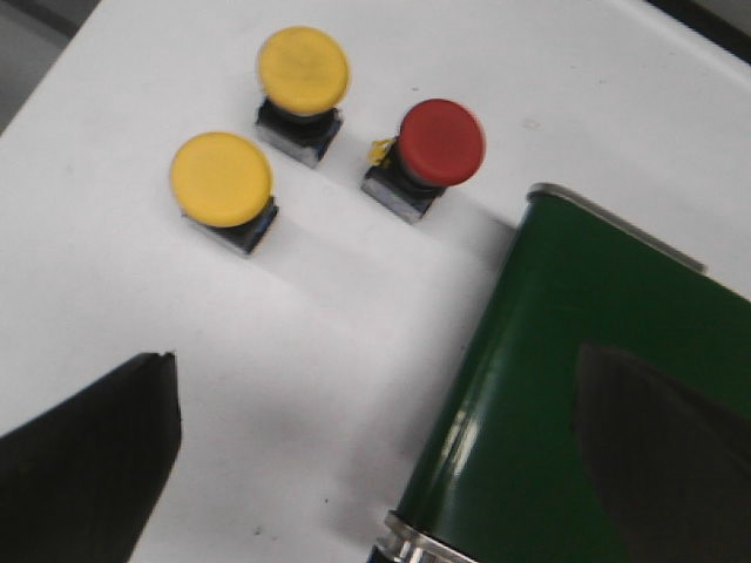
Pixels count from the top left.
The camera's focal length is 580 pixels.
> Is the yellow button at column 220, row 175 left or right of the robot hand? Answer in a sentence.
Relative to my fingers, the yellow button at column 220, row 175 is on my left.
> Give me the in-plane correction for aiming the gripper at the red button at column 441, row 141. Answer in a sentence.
Lining the jaws up with the red button at column 441, row 141 requires a translation of 3.0 centimeters to the right and 3.2 centimeters up.
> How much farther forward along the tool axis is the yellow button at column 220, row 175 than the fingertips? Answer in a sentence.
The approach depth from the fingertips to the yellow button at column 220, row 175 is about 12.3 centimeters.
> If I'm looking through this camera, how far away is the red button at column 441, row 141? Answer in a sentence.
Looking through the camera, the red button at column 441, row 141 is about 24.4 centimeters away.
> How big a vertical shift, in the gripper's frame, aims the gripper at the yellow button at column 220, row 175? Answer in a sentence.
The up/down offset of the yellow button at column 220, row 175 from the tool axis, in the end effector's frame, is 2.3 centimeters up.
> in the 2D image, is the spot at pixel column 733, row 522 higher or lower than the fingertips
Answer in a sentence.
In the 2D image, the spot at pixel column 733, row 522 appears lower than the fingertips.
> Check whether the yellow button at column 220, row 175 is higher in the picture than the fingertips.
Yes.
